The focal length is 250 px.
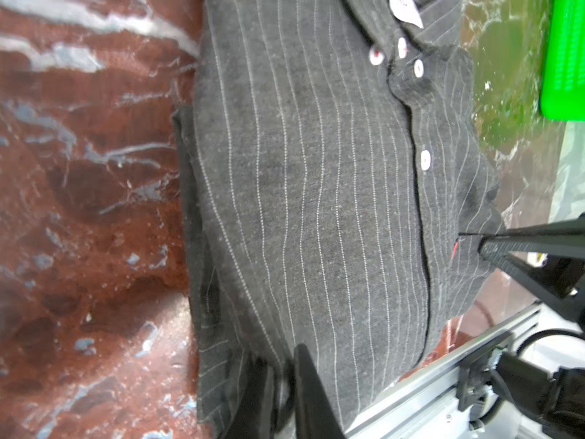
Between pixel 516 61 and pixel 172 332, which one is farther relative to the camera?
pixel 516 61

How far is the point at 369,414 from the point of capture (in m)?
0.240

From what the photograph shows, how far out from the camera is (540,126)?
42.8 cm

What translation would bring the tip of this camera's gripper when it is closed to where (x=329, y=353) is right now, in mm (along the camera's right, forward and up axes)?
(24, 40, -17)

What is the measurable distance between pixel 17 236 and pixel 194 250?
6.3 cm

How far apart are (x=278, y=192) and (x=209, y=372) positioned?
97 millimetres

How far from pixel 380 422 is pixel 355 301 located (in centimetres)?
18.8

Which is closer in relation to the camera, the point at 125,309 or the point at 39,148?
the point at 39,148

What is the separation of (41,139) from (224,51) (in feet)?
0.256

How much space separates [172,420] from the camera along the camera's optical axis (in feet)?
0.426

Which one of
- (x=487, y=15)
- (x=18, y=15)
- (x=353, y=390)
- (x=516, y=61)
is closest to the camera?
(x=18, y=15)

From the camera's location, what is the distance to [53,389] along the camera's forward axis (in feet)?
0.327

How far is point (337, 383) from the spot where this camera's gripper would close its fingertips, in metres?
0.063

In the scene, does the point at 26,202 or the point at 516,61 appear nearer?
the point at 26,202

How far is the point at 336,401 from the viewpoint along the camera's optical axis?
13.9cm

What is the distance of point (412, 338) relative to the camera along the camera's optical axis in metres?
0.174

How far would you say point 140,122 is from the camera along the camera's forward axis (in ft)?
0.345

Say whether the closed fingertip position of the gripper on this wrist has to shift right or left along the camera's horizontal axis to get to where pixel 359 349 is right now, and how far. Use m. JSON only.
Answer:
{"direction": "right", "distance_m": 0.043}

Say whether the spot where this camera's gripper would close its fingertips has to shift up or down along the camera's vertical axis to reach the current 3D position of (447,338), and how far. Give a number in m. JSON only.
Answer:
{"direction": "down", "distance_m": 0.091}

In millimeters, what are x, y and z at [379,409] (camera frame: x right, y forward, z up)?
(86, 248, -176)

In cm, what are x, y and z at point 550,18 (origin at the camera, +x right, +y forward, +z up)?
(39.2, 38.5, 28.6)

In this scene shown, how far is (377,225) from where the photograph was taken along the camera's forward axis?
0.147 m

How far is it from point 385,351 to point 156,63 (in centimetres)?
19.1

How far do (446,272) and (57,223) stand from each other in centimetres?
24.0

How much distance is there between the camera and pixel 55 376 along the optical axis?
99mm

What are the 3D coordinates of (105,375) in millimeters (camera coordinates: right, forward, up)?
(-85, 109, -66)

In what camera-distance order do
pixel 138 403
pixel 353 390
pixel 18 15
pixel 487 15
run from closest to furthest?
pixel 18 15 → pixel 138 403 → pixel 353 390 → pixel 487 15
